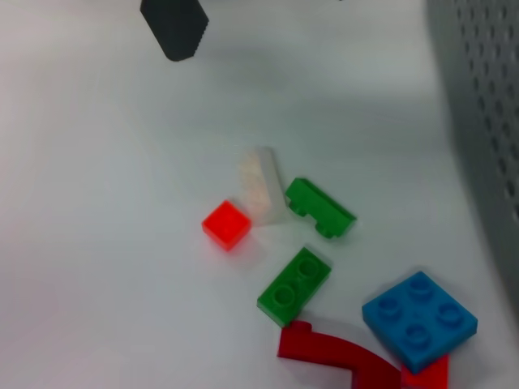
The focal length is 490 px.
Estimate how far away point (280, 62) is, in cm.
27.0
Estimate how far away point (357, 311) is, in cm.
21.1
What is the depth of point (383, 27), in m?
0.282
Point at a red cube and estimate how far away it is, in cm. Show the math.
Pixel: (226, 225)
Endpoints: (213, 239), (241, 210)
Apparent span = √((241 − 213)² + (239 − 210)²) = 40 px
Real span ≈ 1.8 cm
Depth = focal length × real span / apparent span = 490 × 1.8 / 40 = 22.1 cm
